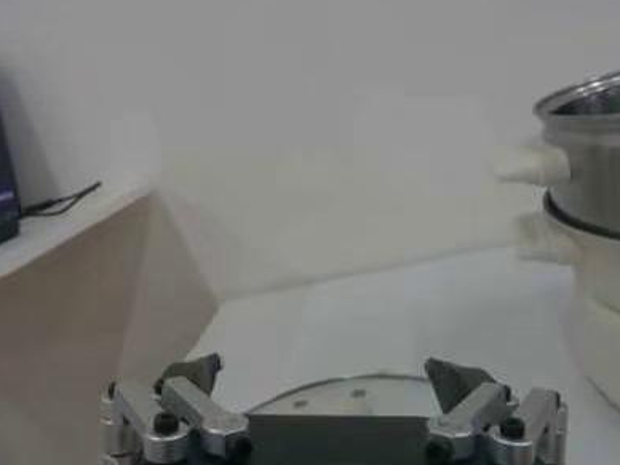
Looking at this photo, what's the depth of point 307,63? ~70.9 cm
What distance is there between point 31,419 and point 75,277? ~32.7 cm
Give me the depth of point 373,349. ~56.1 cm
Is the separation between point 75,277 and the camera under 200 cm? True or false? True
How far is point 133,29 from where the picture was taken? ~73.7 cm
